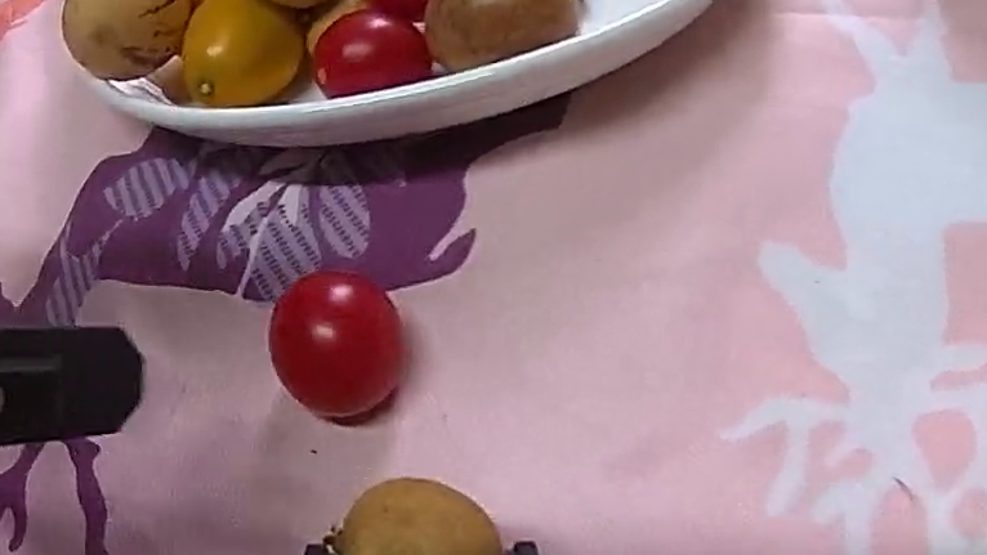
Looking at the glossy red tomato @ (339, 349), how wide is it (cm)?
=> 2.9 cm
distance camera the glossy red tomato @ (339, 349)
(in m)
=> 0.165 m
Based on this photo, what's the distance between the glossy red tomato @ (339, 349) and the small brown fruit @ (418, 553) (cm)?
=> 6.2 cm
